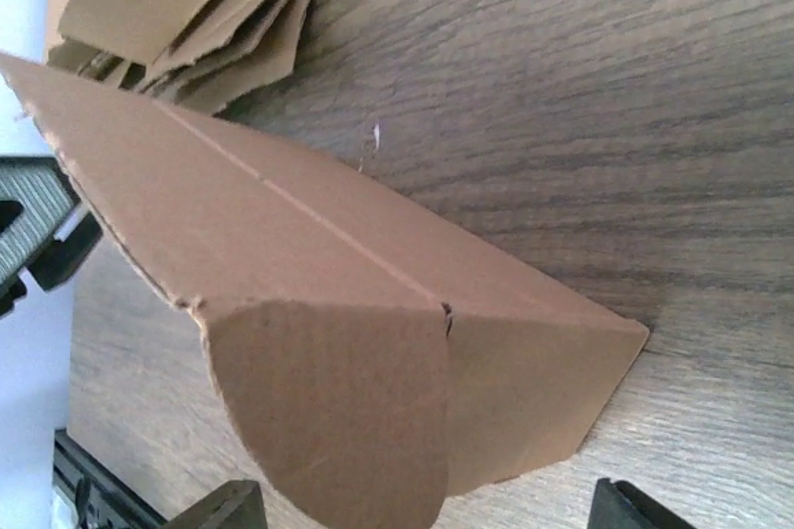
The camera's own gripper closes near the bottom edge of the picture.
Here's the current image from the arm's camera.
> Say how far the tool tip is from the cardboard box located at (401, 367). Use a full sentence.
The separation between the fingertips and the cardboard box located at (401, 367) measures 2.8 cm.
